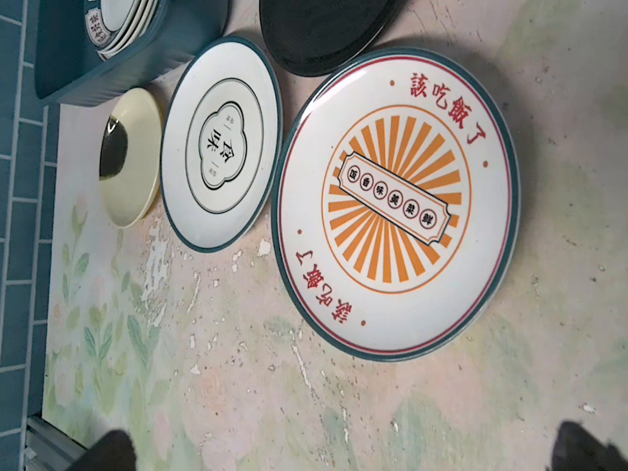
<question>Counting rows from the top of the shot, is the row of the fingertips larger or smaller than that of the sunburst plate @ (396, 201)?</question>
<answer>The row number is larger for the fingertips.</answer>
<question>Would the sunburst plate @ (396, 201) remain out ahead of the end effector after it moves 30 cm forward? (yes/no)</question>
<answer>no</answer>
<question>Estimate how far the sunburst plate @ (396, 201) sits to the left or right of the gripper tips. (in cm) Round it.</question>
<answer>The lateral move that lines the hand up with the sunburst plate @ (396, 201) is 4 cm to the right.</answer>
